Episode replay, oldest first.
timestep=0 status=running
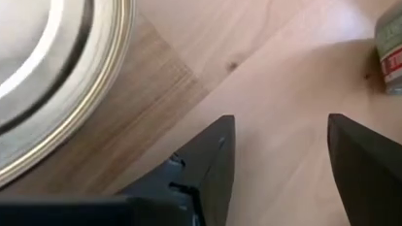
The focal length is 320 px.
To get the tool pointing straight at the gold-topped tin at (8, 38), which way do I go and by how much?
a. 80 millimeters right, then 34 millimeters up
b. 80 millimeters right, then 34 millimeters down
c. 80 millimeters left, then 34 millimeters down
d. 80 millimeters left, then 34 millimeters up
d
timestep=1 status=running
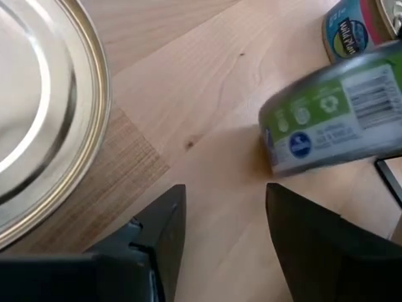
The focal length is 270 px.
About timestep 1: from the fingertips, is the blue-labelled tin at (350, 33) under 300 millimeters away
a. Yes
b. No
a
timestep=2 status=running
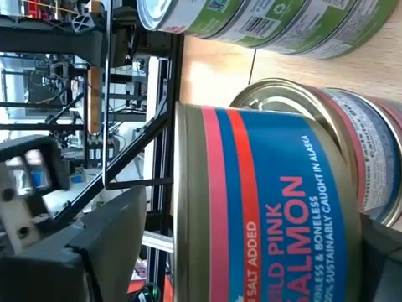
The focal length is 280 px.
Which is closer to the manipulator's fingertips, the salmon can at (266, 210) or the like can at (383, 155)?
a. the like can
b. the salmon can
b
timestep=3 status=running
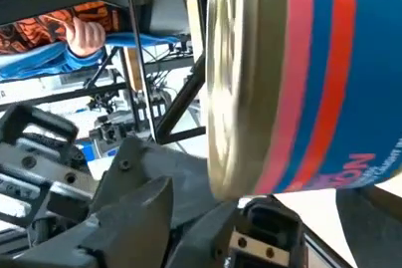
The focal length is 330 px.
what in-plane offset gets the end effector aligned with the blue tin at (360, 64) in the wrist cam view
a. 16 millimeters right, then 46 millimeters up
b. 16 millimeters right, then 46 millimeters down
a
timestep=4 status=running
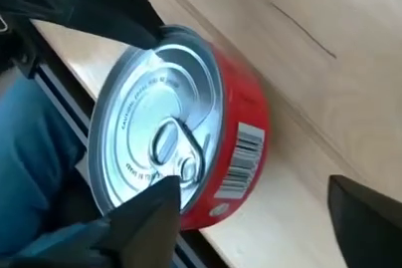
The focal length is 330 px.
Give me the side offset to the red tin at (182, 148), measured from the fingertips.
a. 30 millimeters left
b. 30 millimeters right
a
